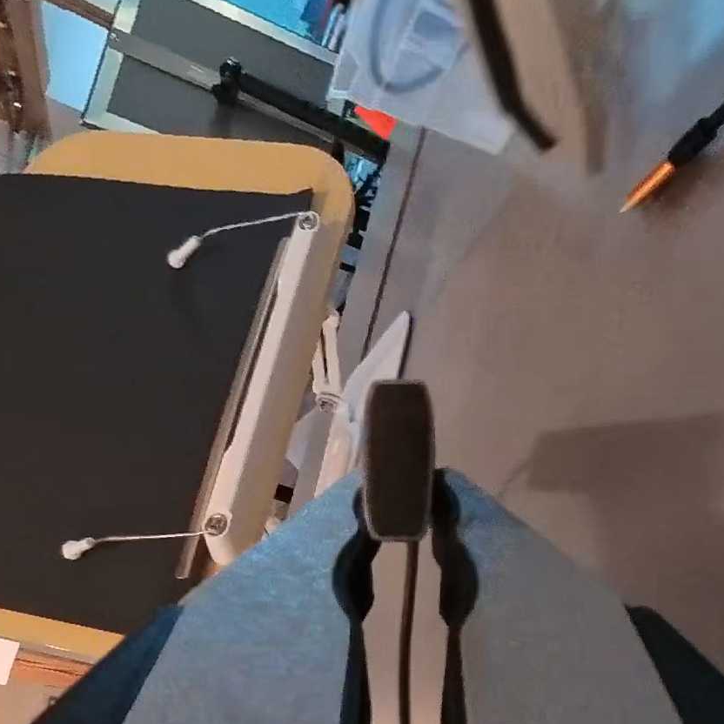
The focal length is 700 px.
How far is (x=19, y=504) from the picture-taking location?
405 mm

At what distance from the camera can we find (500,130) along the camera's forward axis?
444 millimetres

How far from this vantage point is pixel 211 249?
472mm

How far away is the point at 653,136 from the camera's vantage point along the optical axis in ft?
0.889

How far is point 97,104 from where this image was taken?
39.77 inches

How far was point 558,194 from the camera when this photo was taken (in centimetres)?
33.8
